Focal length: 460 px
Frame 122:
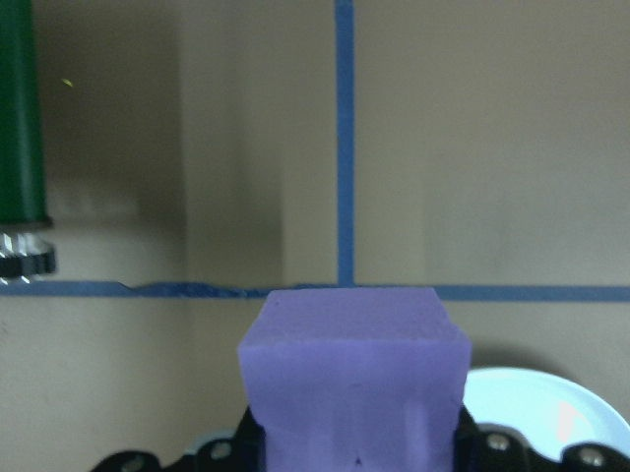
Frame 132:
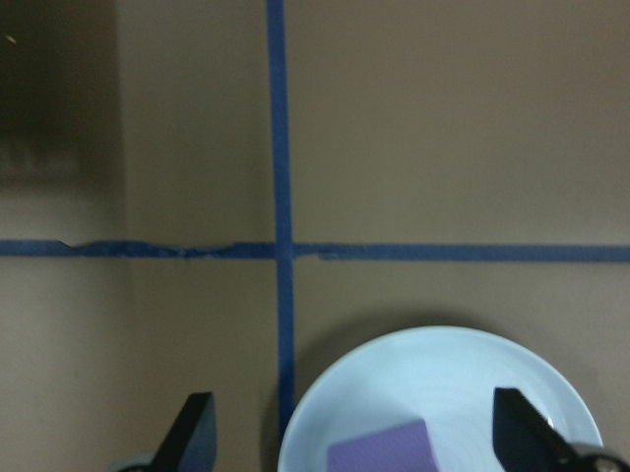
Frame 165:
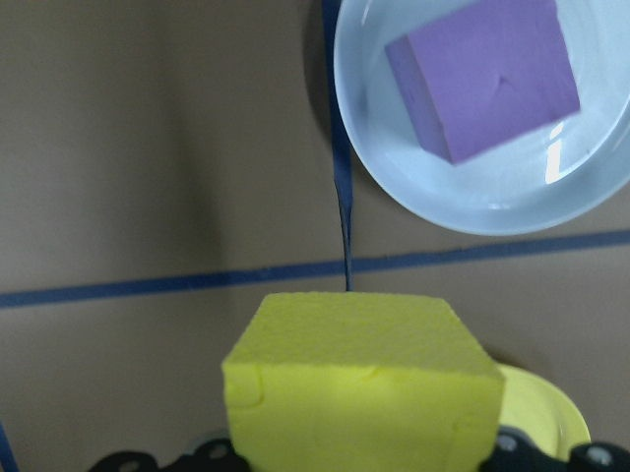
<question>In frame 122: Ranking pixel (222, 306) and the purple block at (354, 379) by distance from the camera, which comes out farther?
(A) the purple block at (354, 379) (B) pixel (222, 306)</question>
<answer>(B) pixel (222, 306)</answer>
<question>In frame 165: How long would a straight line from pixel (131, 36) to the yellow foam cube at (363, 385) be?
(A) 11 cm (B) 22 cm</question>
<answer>(B) 22 cm</answer>
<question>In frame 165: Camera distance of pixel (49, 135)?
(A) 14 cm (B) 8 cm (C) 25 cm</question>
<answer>(C) 25 cm</answer>
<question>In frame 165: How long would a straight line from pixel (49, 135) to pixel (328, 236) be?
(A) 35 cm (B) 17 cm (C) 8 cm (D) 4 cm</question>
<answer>(B) 17 cm</answer>
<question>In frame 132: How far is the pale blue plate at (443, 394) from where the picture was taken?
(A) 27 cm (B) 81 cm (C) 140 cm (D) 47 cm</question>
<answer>(A) 27 cm</answer>
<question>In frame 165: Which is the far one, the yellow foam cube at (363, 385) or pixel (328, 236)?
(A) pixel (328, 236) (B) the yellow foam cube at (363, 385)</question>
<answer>(A) pixel (328, 236)</answer>
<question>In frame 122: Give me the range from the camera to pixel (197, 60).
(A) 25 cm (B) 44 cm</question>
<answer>(A) 25 cm</answer>
